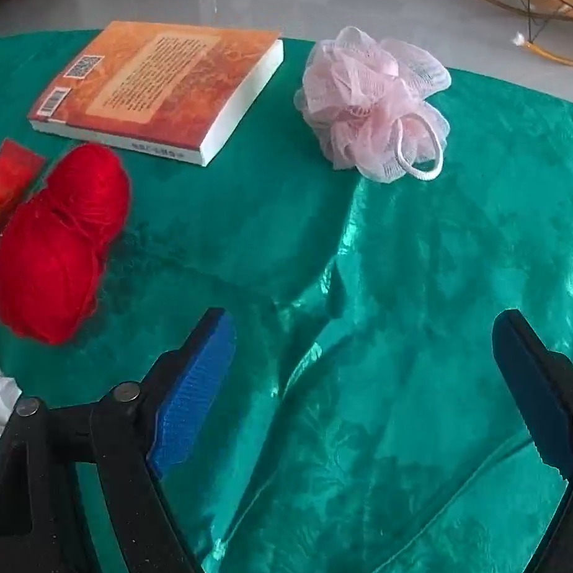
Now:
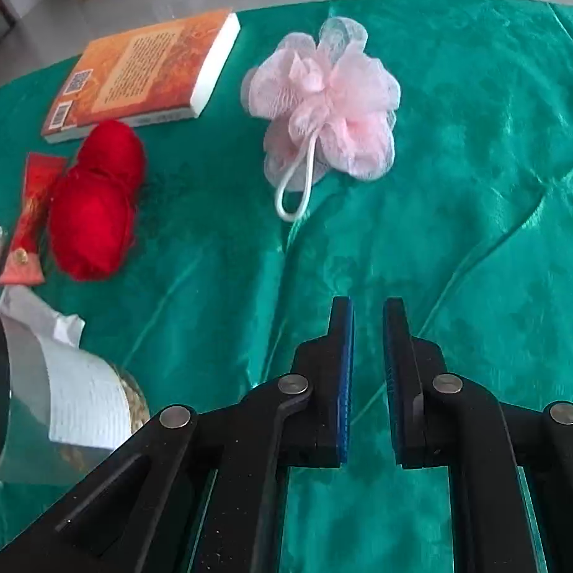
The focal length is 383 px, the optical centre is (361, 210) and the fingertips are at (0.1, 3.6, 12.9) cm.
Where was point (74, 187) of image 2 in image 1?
[30, 225]
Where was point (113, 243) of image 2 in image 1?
[65, 312]
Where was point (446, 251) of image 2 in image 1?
[477, 435]
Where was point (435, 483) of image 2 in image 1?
out of view
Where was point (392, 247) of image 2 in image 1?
[413, 418]
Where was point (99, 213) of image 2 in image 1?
[53, 270]
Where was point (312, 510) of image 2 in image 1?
out of view
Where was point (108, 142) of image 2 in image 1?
[84, 176]
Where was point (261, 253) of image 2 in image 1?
[251, 393]
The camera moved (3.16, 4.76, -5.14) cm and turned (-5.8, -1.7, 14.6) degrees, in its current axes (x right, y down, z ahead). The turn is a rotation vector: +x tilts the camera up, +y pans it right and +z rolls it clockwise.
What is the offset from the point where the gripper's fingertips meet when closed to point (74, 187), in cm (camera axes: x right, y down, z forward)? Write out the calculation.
Match in image 1: (30, 225)
Lens distortion: too large to triangulate
Depth by eye ≈ 18.5 cm
Right of the camera ≈ -17.6 cm
Down from the camera ≈ -1.4 cm
From the fingertips = (right, down, depth) - fingertips = (-17.6, -1.4, 18.5) - (0.1, 3.6, 12.9) = (-17.7, -5.0, 5.6) cm
Would closing now pinch that exact spot? no
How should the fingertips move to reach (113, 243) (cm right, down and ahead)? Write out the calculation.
Match in image 1: (65, 312)
Lens distortion: too large to triangulate
Depth by eye ≈ 19.8 cm
Right of the camera ≈ -15.2 cm
Down from the camera ≈ 2.0 cm
From the fingertips = (right, down, depth) - fingertips = (-15.2, 2.0, 19.8) - (0.1, 3.6, 12.9) = (-15.3, -1.6, 6.9) cm
Would closing now pinch that exact spot? no
